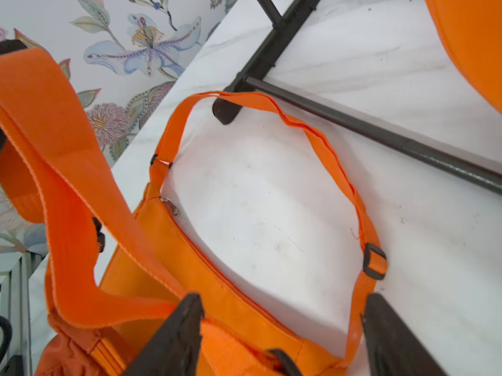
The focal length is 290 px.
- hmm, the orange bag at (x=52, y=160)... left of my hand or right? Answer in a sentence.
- I'm going with left.
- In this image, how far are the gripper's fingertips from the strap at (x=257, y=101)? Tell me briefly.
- 11.1 inches from the fingertips.
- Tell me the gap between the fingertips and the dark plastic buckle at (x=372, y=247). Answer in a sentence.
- That's about 5.6 inches.
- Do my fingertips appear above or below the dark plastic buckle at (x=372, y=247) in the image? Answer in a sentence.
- The fingertips appear below the dark plastic buckle at (x=372, y=247) in the image.
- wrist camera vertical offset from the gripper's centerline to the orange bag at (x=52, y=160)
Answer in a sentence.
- That's 0.8 inches up, gripper frame.
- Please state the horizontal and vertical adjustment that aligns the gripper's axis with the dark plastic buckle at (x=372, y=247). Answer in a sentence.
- Move 2.7 inches right and 2.8 inches down.
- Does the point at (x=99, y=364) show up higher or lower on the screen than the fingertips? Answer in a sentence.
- In the image, the point at (x=99, y=364) appears lower than the fingertips.
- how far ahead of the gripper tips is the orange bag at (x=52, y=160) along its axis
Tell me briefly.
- Around 2.3 inches to go.
